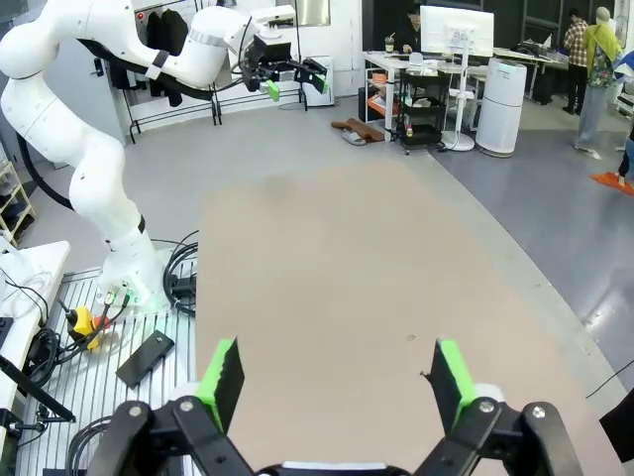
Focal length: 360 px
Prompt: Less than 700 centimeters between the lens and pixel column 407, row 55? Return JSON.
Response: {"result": true}

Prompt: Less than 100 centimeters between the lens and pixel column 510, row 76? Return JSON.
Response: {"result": false}

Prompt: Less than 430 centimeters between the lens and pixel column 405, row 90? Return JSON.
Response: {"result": true}

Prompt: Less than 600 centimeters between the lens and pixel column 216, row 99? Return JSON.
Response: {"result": true}

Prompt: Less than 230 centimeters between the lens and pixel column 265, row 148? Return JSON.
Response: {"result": false}

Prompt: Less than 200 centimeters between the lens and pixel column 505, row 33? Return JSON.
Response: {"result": false}

